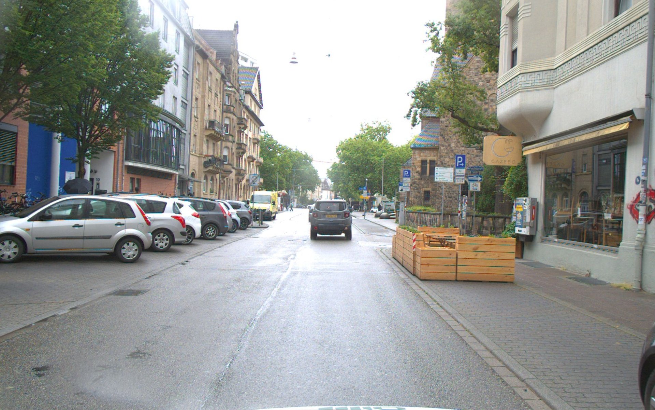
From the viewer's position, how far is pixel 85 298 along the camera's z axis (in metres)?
8.79

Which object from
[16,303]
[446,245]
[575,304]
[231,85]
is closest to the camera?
[16,303]

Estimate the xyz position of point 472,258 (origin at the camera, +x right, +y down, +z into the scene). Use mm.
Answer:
(2929, 1130, 11545)

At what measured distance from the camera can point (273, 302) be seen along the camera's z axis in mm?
8861

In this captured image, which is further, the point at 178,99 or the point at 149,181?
the point at 178,99

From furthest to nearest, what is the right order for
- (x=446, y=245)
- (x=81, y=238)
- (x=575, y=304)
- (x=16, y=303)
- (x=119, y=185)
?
(x=119, y=185) > (x=446, y=245) > (x=81, y=238) > (x=575, y=304) > (x=16, y=303)

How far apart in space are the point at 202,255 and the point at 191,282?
539 centimetres

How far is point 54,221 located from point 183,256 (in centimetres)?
380

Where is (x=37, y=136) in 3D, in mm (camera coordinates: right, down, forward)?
(-14931, -3132, 27852)

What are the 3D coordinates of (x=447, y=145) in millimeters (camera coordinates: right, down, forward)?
(10302, -4847, 49468)

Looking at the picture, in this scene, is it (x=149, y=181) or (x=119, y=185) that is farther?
(x=149, y=181)

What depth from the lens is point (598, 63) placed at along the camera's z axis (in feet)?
41.4

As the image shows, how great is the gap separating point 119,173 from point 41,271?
87.1 ft

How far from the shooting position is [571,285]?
433 inches

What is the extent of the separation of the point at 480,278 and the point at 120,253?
815cm

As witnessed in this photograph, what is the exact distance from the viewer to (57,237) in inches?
467

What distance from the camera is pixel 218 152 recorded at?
68733 mm

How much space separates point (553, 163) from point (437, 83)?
17343 mm

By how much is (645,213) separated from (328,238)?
50.3 ft

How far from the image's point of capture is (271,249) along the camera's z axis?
18.1 m

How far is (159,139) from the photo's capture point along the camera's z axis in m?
41.4

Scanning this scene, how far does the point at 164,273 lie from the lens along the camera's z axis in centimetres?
1209

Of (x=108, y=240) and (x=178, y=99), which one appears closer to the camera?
(x=108, y=240)
